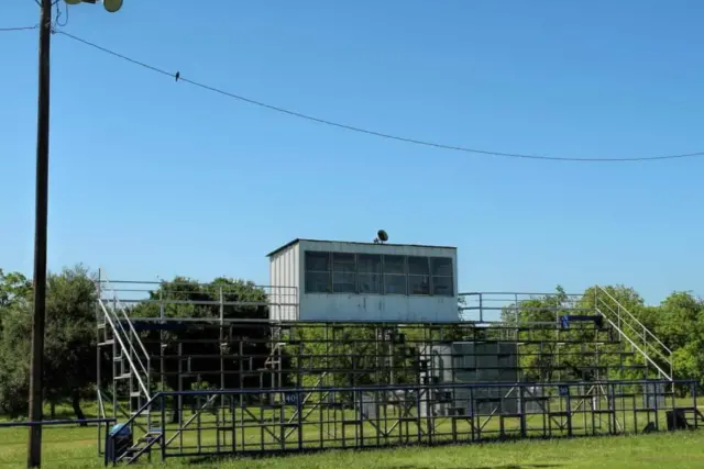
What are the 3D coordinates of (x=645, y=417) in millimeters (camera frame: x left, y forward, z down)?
(-11191, 38420, 7019)

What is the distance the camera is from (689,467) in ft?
55.8

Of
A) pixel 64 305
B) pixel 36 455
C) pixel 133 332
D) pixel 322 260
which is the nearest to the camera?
pixel 36 455

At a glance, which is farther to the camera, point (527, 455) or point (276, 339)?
point (276, 339)

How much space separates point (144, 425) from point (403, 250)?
9.48m

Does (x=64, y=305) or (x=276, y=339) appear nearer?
(x=276, y=339)

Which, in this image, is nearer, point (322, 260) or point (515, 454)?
point (515, 454)

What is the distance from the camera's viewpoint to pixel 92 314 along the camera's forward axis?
174 ft

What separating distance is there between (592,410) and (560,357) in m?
14.2

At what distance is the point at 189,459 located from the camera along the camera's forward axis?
21.5 metres

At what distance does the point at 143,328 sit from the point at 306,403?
5154mm

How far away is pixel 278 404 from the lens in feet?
83.0

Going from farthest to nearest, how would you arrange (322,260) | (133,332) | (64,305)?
(64,305) > (322,260) > (133,332)

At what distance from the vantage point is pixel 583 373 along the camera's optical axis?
35.0 metres

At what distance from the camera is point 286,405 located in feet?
80.3

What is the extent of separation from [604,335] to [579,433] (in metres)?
6.63

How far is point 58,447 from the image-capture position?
2844cm

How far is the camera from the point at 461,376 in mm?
32479

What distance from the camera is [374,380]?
42.4 m

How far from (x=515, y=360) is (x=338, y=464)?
14274 millimetres

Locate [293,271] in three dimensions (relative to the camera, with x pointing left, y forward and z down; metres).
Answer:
(1.75, 30.30, 1.12)

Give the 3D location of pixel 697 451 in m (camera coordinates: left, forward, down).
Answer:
(-7.00, 20.34, 4.41)

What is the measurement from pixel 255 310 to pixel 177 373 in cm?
3055
